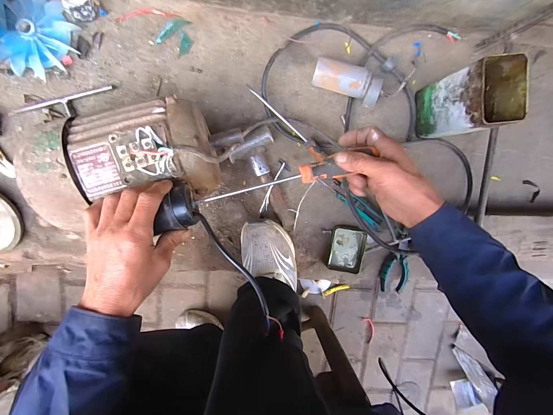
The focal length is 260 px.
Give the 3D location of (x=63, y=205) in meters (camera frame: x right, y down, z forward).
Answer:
(-0.284, -0.003, 0.345)

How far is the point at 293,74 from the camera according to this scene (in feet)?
1.653

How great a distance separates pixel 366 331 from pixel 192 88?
82.7cm

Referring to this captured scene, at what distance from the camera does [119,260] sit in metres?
0.269

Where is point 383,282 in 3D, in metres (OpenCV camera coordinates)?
(0.236, 0.166, 0.569)

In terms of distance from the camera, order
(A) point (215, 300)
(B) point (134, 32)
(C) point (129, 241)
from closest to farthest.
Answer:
(C) point (129, 241)
(B) point (134, 32)
(A) point (215, 300)

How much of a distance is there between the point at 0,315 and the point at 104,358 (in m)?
0.757

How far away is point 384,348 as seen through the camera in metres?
0.838

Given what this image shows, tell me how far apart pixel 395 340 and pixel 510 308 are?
26.11 inches

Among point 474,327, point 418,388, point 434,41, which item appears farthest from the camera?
point 418,388

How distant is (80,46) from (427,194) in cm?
61.0

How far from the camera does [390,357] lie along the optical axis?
849mm

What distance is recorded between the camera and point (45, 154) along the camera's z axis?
0.327m

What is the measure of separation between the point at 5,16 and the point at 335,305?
0.946m

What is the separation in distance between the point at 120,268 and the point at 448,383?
3.572ft

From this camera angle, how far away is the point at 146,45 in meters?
0.471

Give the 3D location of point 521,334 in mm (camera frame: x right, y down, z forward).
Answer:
(248, 128, 262)

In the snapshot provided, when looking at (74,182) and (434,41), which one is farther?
(434,41)

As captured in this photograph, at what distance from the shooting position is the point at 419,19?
47.9 cm

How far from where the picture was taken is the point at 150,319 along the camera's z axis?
731 millimetres

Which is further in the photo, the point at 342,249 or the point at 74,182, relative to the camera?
the point at 342,249

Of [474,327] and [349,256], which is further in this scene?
[349,256]

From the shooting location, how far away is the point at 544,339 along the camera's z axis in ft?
0.820
